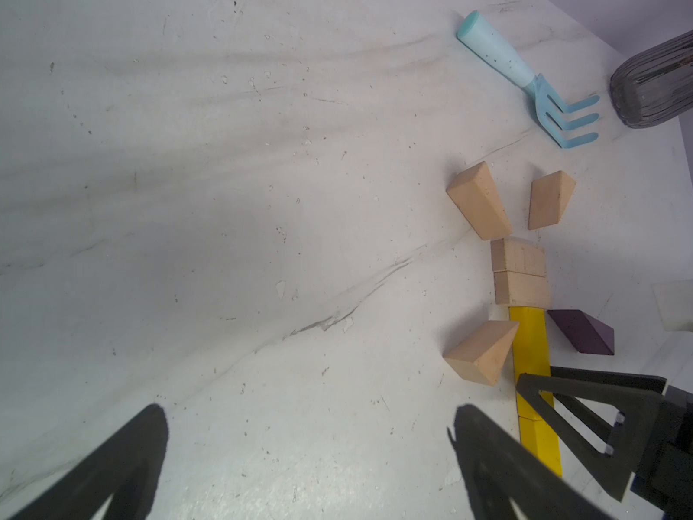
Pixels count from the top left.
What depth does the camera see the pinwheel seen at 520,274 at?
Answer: I'd say 29.7 centimeters.
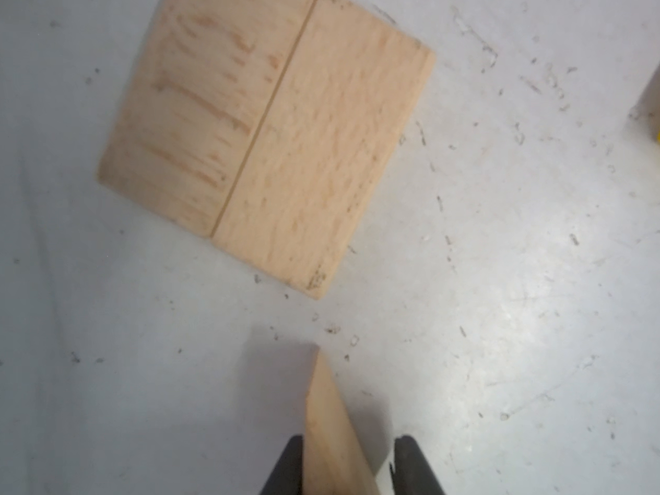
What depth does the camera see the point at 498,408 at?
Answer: I'd say 9.7 centimeters.
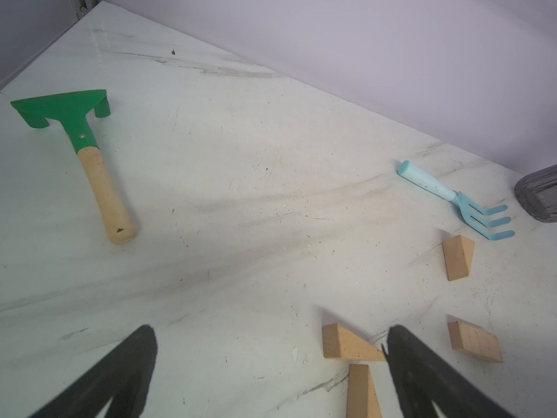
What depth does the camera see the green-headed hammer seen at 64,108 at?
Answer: I'd say 21.6 centimeters.
